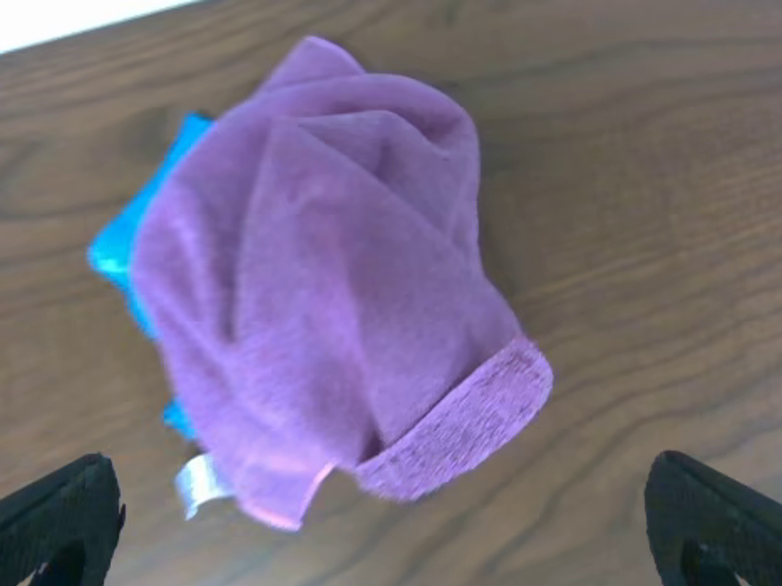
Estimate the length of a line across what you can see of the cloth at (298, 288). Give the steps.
True span ~ 15.2 cm
Edges: (157, 333), (475, 232)
Span in pixels = sqrt((475 - 157)**2 + (333 - 232)**2) = 334 px
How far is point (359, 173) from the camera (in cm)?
22.3
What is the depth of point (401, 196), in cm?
23.7
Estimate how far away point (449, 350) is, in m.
0.212
